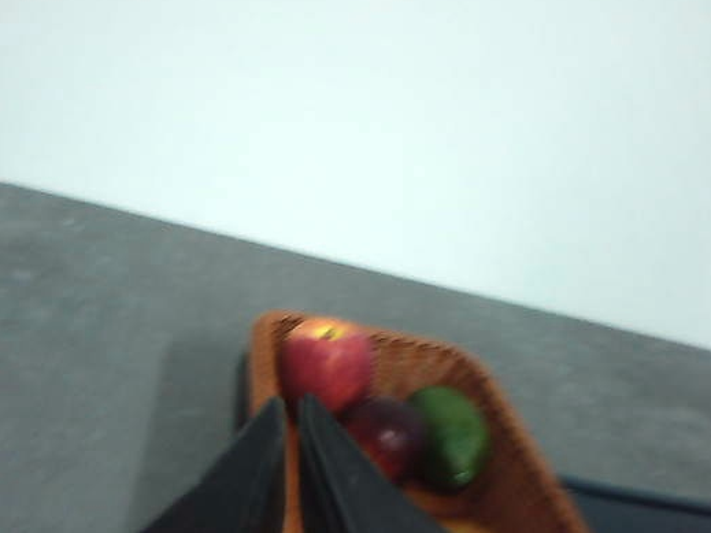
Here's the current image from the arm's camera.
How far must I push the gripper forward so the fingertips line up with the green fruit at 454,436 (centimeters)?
24 cm from the fingertips.
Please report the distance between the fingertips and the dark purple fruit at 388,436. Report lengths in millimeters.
276 mm from the fingertips.
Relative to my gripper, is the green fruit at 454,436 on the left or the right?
Right, as far as I can tell.
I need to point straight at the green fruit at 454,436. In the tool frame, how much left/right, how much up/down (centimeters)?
Move the gripper 11 cm right and 18 cm down.
